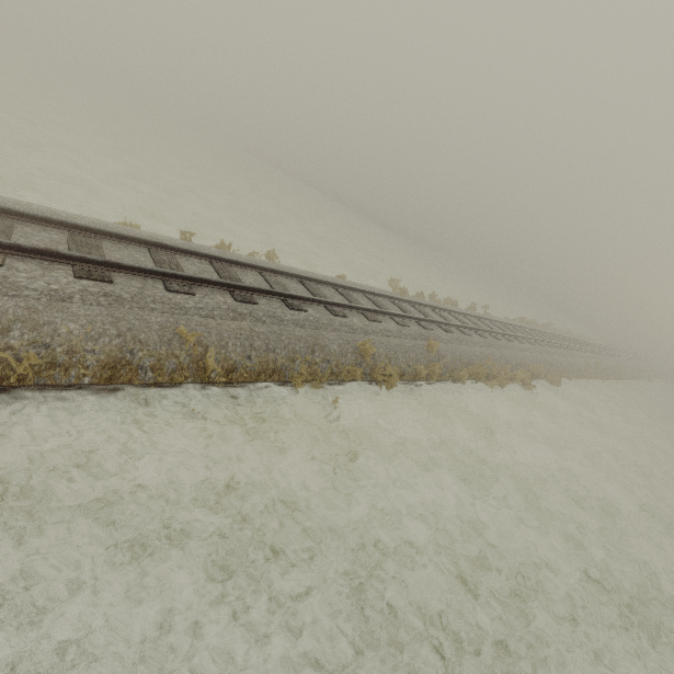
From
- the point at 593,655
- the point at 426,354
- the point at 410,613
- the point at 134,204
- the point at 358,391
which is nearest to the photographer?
the point at 410,613

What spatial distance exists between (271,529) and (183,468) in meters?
1.57

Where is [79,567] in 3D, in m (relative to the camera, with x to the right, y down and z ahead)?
(-2.71, 2.42, 3.66)

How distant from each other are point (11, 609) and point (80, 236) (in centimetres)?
628

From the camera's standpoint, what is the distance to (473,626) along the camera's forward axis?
16.4ft

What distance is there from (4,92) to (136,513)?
2873 cm

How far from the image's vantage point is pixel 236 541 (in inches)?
181

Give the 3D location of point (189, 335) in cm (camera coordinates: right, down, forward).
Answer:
(-246, -2, 581)

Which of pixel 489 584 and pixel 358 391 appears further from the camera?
pixel 358 391

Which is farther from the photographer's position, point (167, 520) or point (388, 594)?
point (388, 594)

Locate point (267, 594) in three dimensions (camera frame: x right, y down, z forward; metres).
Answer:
(-0.84, 3.12, 4.23)

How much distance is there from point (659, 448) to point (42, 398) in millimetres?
22327

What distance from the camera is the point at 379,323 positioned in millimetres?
10700

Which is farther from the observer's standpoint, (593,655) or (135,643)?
(593,655)

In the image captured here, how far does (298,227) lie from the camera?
2472cm

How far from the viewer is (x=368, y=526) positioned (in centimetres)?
572

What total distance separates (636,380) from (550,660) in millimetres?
34038

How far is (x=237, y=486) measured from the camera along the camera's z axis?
531 cm

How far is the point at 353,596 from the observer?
15.3 ft

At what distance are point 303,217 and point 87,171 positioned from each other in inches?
645

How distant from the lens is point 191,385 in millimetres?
5934

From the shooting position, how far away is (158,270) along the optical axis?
6815 millimetres

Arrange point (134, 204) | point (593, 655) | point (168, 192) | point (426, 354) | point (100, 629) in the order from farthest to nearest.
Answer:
1. point (168, 192)
2. point (134, 204)
3. point (426, 354)
4. point (593, 655)
5. point (100, 629)
